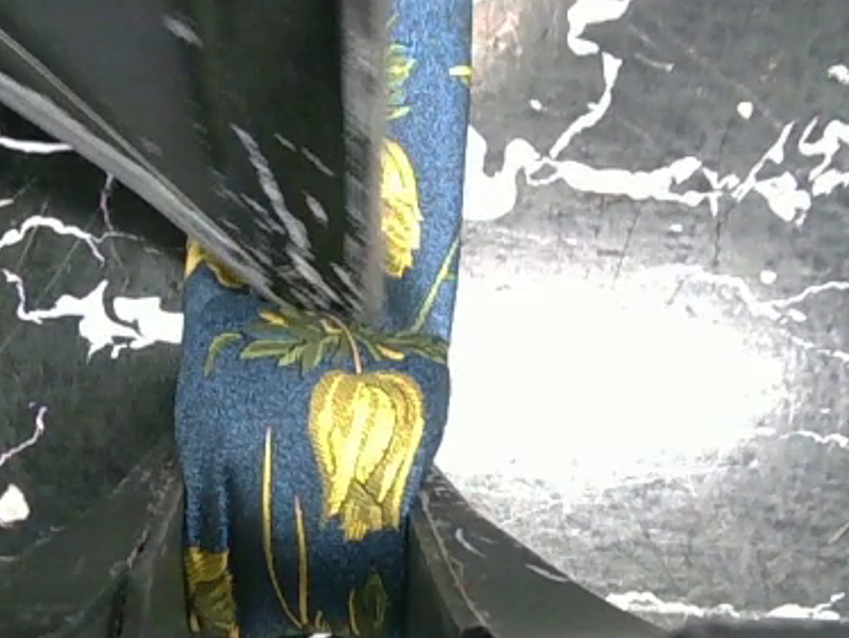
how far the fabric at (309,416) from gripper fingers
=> 38 mm
